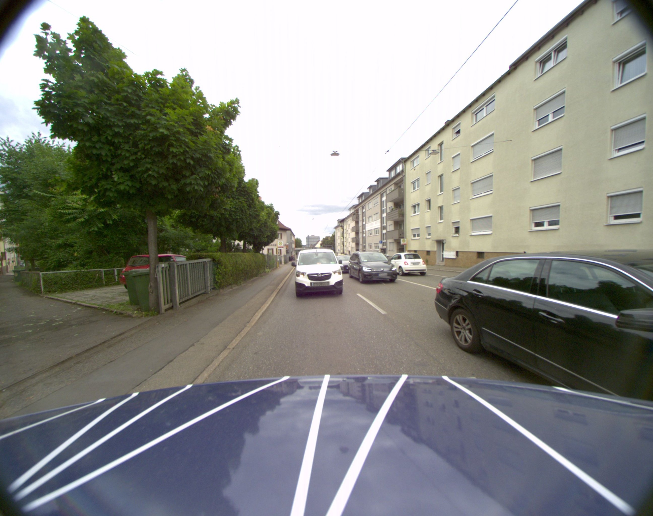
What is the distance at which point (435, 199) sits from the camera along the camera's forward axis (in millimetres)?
23473

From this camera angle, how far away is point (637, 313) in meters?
2.30

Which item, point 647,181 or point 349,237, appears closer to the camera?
point 647,181

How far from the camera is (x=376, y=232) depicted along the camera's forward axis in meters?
43.4

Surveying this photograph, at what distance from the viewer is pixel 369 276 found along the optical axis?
11.1 metres

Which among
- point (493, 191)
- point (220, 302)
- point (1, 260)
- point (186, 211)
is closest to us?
point (186, 211)

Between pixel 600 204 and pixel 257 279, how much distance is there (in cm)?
1802

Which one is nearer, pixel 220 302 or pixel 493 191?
pixel 220 302

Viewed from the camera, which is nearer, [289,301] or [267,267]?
[289,301]

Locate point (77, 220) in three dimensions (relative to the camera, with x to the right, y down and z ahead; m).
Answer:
(-13.18, -2.12, 12.09)

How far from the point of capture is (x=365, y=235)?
168 ft

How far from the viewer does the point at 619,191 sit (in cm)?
981

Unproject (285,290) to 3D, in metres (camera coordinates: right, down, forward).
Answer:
(-2.05, 1.44, 11.08)

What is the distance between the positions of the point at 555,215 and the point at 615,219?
2.40 metres

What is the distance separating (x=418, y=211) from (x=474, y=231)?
9.95 m

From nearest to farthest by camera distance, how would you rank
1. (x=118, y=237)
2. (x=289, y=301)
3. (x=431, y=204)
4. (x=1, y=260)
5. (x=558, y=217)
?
(x=289, y=301), (x=558, y=217), (x=118, y=237), (x=431, y=204), (x=1, y=260)

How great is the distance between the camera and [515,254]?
48.6ft

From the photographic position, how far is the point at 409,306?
6.71 m

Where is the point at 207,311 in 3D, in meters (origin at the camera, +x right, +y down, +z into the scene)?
(-3.47, 1.47, 6.62)

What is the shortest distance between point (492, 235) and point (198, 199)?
60.8 ft

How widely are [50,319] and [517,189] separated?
72.4 feet

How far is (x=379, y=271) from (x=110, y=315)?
9646 mm

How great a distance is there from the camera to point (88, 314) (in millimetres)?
6673
